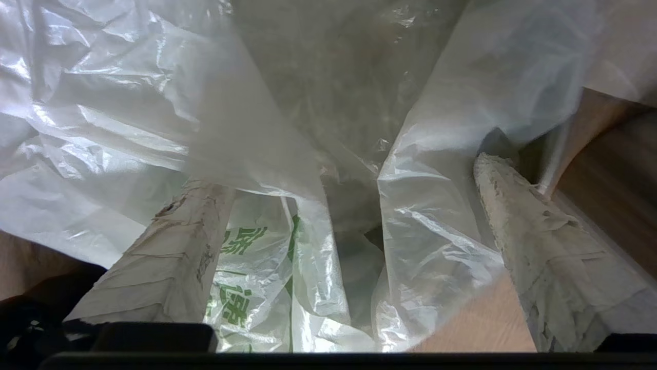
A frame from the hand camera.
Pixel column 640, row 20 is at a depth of 32.9 cm.
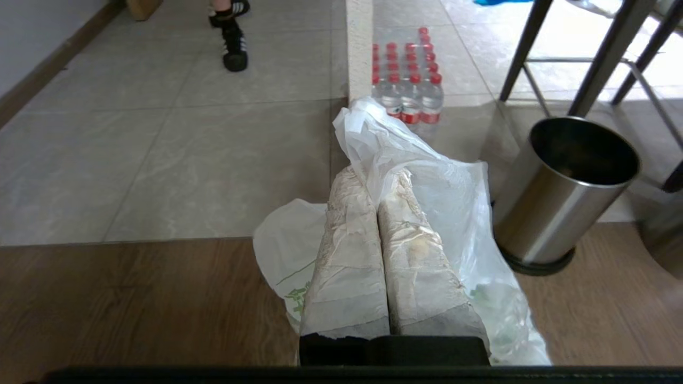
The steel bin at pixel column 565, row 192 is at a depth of 62.5 cm.
